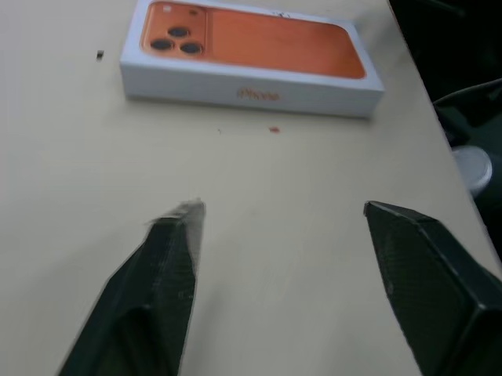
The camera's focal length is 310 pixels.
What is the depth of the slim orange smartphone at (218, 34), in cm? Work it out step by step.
Physical span ≈ 16.8 cm
Opposite edges: (143, 26), (355, 50)
Span in pixels = √((355 − 143)² + (50 − 26)²) = 213 px
Distance from the camera = focal length × physical span ÷ span in pixels = 310 × 16.8 ÷ 213 = 24.5 cm
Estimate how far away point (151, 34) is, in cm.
21.5
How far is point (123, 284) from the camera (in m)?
0.062
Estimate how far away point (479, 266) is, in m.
0.063
